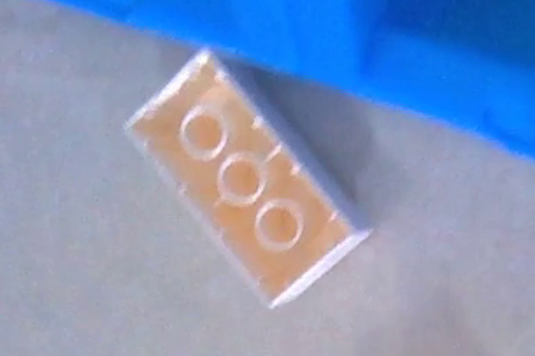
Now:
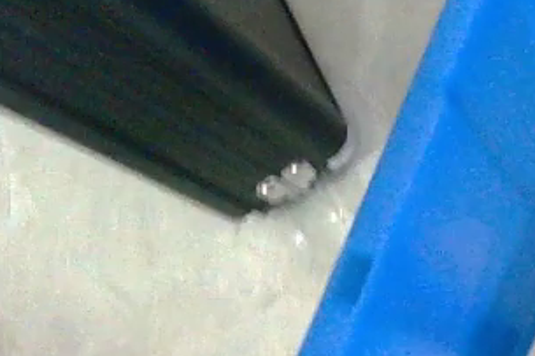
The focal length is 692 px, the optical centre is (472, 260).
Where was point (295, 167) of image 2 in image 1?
out of view
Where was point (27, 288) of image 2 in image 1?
out of view
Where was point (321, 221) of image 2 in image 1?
out of view
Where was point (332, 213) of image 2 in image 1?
out of view
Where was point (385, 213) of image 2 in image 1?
out of view
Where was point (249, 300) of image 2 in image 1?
out of view
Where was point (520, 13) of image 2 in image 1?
out of view
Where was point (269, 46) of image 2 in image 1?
out of view
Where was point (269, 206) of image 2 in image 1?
out of view
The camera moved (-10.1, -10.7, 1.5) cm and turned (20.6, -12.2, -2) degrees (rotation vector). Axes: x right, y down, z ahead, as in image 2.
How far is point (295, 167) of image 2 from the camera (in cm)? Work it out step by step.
In image 1: out of view, so can't triangulate
Depth ≈ 26.7 cm
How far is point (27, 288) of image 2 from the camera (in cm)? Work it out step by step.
In image 1: out of view, so can't triangulate
Depth ≈ 34.0 cm
